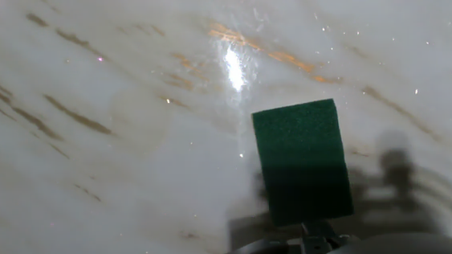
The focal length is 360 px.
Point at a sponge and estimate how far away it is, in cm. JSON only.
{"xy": [296, 129], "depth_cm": 30.2}
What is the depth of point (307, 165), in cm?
30.5
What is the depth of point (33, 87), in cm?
32.9
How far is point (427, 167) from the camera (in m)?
0.34
